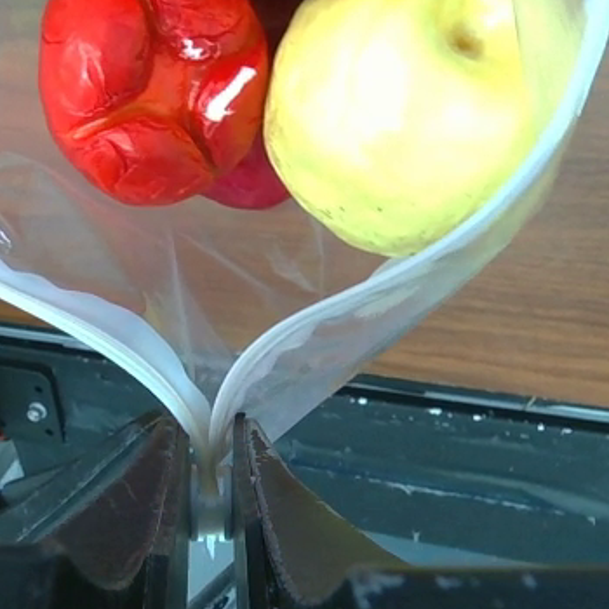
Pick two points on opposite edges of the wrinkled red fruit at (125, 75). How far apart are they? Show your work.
Actual size ≈ 6.6 cm
Edge pixels: (39, 69), (264, 86)
Apparent size = √((264 − 39)² + (86 − 69)²) = 226 px
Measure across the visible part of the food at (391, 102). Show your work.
Actual size ≈ 7.1 cm
Edge pixels: (265, 127), (523, 78)
Apparent size = √((523 − 265)² + (127 − 78)²) = 263 px
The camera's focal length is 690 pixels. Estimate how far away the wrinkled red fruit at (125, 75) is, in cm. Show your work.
Distance = focal length × actual size / apparent size = 690 × 6.6 / 226 = 20.2 cm
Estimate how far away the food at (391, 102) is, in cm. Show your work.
Distance = focal length × actual size / apparent size = 690 × 7.1 / 263 = 18.6 cm
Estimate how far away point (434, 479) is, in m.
0.423
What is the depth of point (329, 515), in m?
0.094
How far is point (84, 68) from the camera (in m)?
0.192
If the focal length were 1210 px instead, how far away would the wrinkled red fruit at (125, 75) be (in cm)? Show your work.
Distance = focal length × actual size / apparent size = 1210 × 6.6 / 226 = 35.3 cm
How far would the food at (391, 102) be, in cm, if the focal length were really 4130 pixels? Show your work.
Distance = focal length × actual size / apparent size = 4130 × 7.1 / 263 = 111.5 cm
